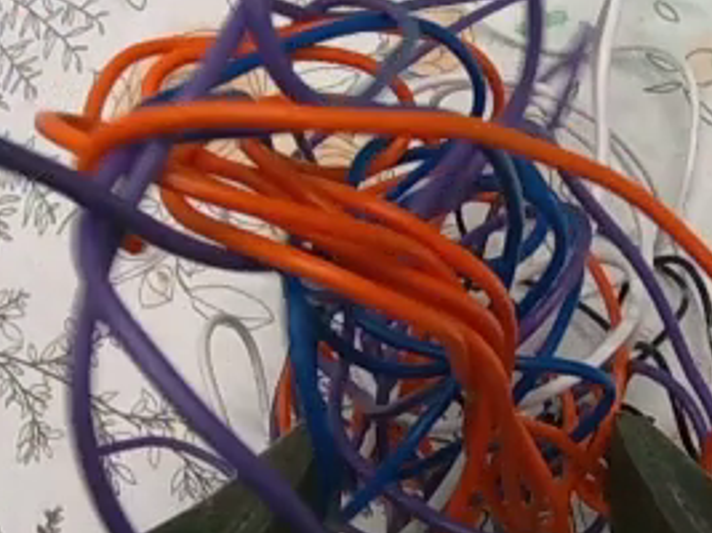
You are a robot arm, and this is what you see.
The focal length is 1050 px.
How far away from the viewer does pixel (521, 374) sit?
15.5 cm.
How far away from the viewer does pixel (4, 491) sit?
23.3 cm.
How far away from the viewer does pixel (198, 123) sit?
10.7 cm.
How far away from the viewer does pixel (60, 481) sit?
22.8 cm.
